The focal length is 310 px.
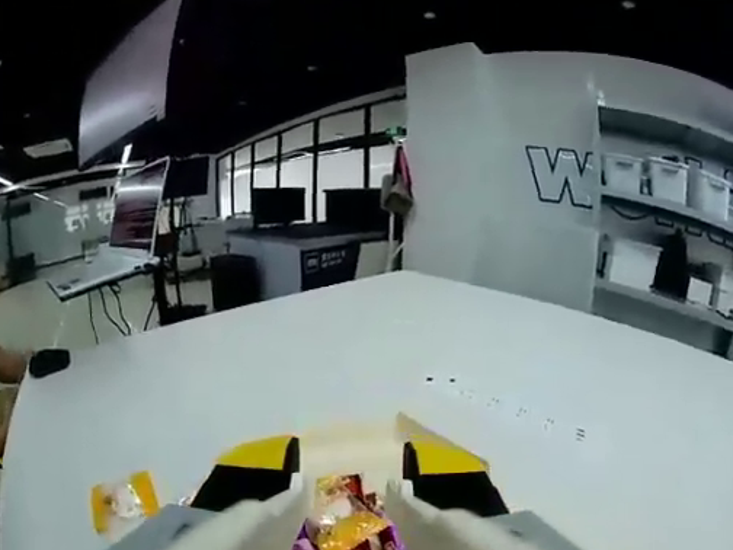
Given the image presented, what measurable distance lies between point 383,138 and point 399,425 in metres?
3.626

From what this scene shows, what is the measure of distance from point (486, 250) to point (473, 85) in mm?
1834

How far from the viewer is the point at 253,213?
8.721ft

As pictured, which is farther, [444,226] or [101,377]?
[444,226]

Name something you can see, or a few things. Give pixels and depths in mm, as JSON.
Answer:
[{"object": "white wall panel", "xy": [502, 178], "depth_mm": 2228}, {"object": "tray", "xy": [358, 440], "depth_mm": 278}]

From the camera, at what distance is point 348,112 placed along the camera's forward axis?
366.7cm

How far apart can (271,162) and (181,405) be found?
16.673 feet

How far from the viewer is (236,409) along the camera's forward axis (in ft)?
1.069

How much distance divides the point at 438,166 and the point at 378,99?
1433 millimetres

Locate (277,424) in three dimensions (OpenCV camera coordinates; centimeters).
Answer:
(-10.1, 16.9, 30.9)

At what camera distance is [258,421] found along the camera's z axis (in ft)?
1.019

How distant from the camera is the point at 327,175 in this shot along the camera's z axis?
4.065m

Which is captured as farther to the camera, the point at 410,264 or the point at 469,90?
the point at 410,264

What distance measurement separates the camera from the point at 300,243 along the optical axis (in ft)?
7.022

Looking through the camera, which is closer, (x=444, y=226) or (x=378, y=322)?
(x=378, y=322)

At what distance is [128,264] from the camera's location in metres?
0.547

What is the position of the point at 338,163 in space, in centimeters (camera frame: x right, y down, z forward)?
(-36.2, -150.3, 393.0)

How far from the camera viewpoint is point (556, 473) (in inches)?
8.86
